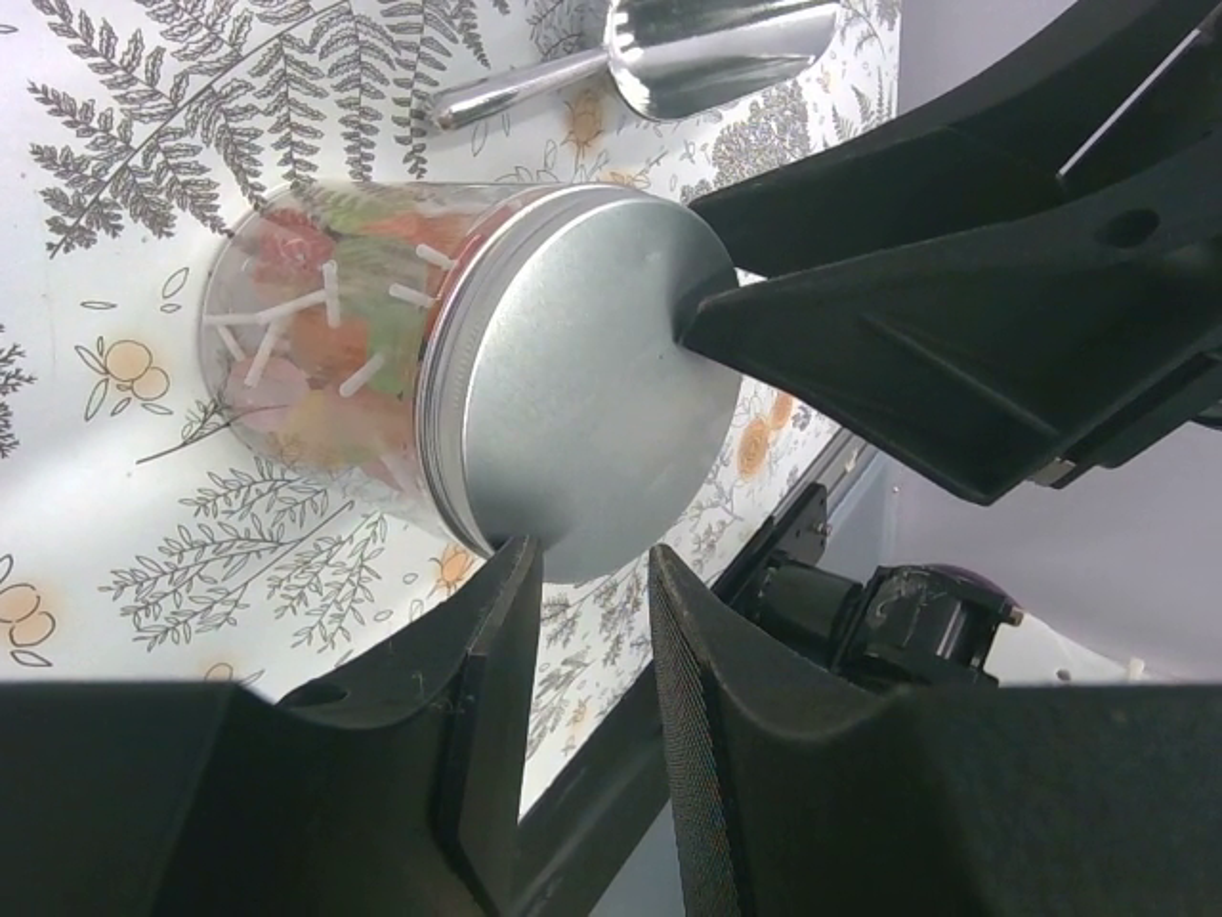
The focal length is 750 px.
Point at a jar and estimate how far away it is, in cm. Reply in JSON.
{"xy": [455, 354], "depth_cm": 13.5}
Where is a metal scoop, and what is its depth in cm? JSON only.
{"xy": [680, 58], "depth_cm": 26.7}
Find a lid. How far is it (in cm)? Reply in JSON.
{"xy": [569, 428], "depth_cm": 15.1}
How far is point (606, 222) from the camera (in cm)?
14.3
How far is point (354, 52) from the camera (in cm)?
20.3
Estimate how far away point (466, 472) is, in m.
0.137
